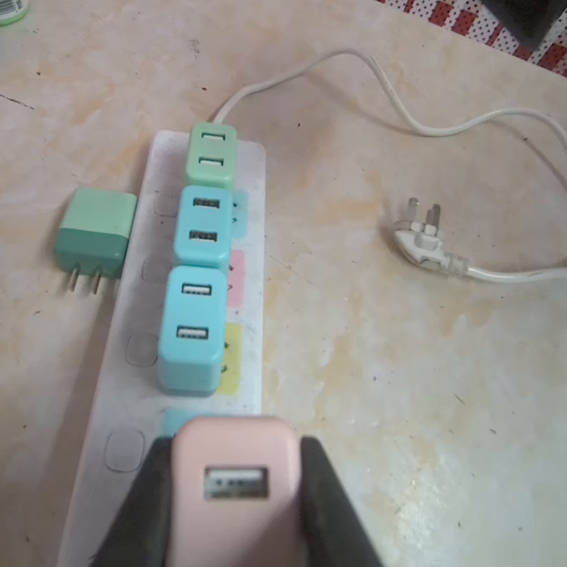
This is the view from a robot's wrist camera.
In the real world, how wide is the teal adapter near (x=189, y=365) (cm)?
About 2.6 cm.

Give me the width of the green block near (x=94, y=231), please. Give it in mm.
It's about 40 mm across.

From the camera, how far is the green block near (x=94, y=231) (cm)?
It's 23.1 cm away.

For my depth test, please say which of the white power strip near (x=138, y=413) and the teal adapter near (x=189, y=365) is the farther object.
The white power strip sits farther back.

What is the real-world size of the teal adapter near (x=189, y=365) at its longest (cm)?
Looks like 5.2 cm.

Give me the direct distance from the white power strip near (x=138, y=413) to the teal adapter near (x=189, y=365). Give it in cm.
Roughly 4.5 cm in a straight line.

